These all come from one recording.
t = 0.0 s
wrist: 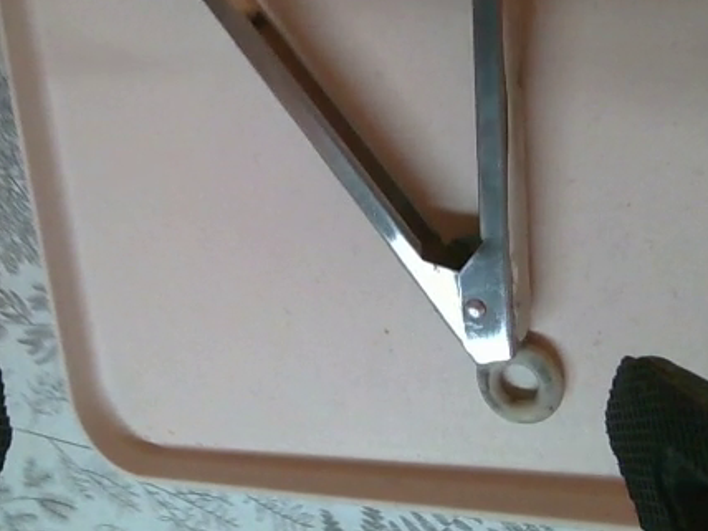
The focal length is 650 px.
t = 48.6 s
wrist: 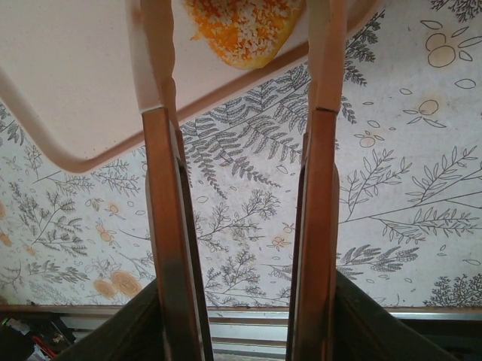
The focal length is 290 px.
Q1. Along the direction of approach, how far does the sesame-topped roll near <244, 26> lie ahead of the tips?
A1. 7.3 cm

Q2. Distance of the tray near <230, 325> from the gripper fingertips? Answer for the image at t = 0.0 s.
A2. 14.2 cm

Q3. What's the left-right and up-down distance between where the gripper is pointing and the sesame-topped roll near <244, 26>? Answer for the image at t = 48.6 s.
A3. Left: 0.1 cm; up: 7.6 cm

